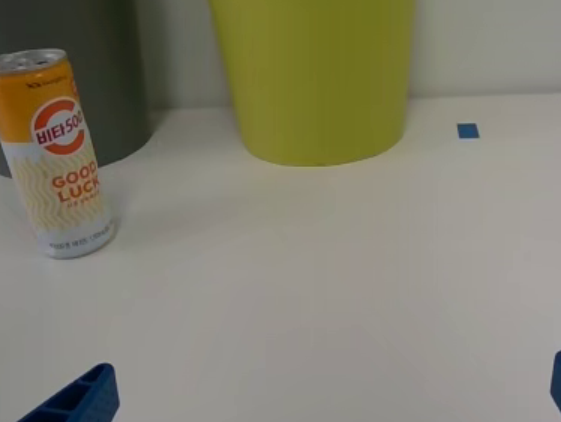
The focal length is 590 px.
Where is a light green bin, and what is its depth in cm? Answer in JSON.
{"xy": [314, 0], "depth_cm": 44.6}
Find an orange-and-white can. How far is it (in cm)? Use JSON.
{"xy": [36, 110], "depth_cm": 35.7}
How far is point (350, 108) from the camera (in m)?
0.50
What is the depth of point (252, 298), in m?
0.36
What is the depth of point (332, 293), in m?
0.36
